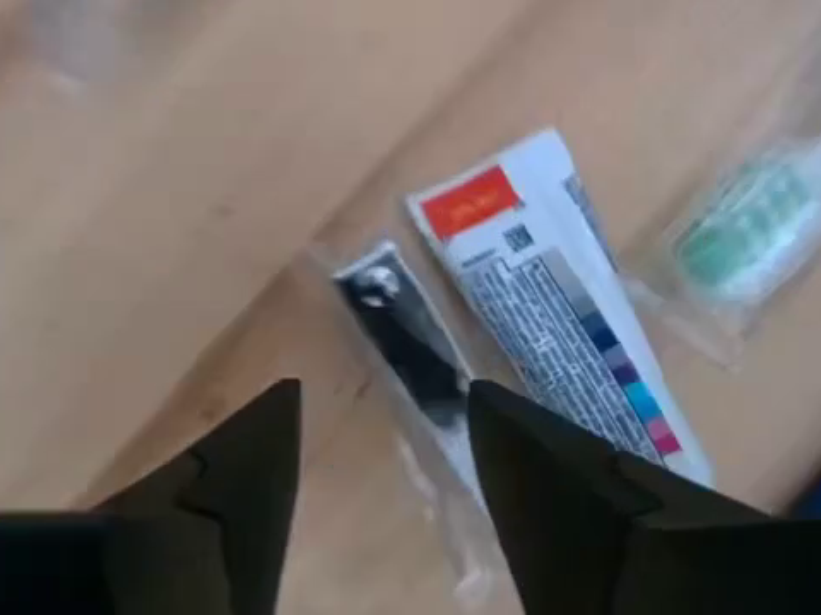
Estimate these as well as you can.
Operator: In the camera image, which way does the gripper travel when it goes straight from the white toothpaste tube at pixel column 551, row 291 over to the small silvery tube at pixel column 406, row 339: left or right?
Robot: Left.
Operator: To tow the small silvery tube at pixel column 406, row 339 farther from the white toothpaste tube at pixel column 551, row 291, which way should the robot drag it, left or right?
Robot: Left.
